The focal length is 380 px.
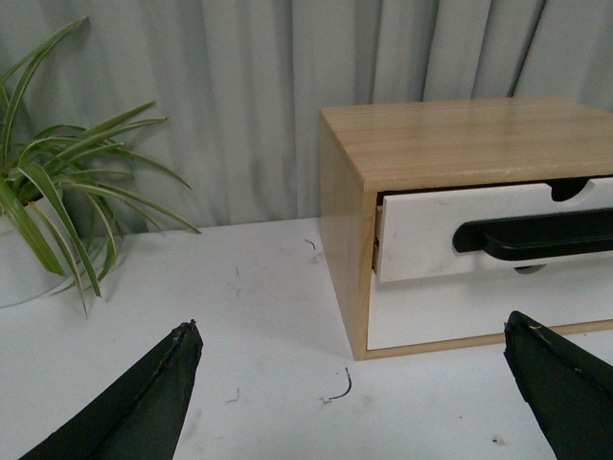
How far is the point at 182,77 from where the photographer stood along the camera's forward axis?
1.744 ft

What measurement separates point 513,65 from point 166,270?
0.593 meters

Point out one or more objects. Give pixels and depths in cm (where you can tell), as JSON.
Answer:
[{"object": "white table", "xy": [260, 307], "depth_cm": 48.5}, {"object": "drawer", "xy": [431, 235], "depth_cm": 31.0}, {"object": "wooden cabinet", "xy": [431, 139]}, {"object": "grey curtain", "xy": [231, 106], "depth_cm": 55.5}, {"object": "potted plant", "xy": [57, 205], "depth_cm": 44.5}]

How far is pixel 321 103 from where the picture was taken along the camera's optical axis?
1.835ft

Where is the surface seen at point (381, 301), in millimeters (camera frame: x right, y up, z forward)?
(71, -62, 359)

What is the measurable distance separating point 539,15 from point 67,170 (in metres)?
0.693

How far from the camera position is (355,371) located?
39.3cm

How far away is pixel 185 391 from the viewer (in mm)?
90

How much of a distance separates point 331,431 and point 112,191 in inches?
17.57

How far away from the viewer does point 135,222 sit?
0.638m

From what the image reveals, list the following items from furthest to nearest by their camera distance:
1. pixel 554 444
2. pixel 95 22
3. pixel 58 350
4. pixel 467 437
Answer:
pixel 95 22 → pixel 58 350 → pixel 467 437 → pixel 554 444

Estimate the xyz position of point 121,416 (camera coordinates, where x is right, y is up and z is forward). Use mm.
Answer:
(-33, -32, 67)

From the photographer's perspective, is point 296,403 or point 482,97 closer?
point 296,403

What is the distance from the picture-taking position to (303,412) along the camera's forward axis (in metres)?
0.355

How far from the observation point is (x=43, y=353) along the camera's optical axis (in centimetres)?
42.6

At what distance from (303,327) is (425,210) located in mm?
222

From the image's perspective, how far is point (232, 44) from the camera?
0.511 m

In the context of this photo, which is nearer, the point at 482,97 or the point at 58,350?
the point at 58,350
